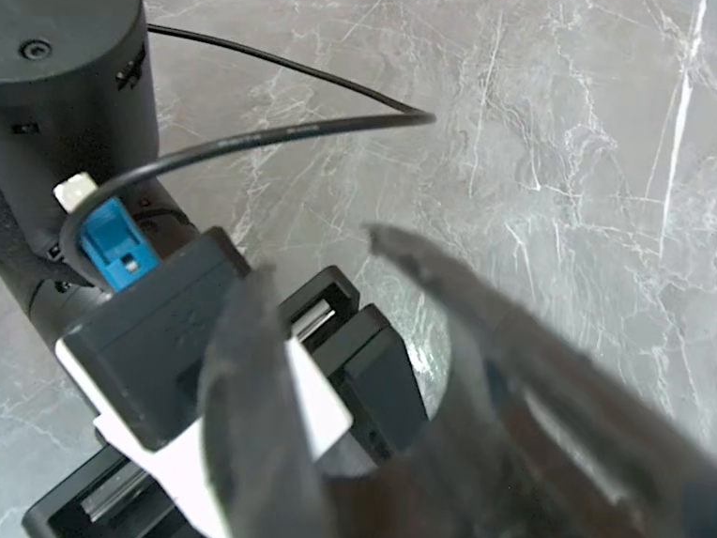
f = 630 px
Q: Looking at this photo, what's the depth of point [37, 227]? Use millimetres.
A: Along the camera's viewing axis, point [37, 227] is 199 millimetres out.
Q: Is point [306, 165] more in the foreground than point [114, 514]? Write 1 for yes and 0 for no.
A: 0
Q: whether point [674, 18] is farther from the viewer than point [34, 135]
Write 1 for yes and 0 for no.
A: 1
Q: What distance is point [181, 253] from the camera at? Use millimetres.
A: The z-distance from the camera to point [181, 253] is 123 millimetres.
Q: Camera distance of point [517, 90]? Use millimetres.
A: Point [517, 90] is at a depth of 360 millimetres.
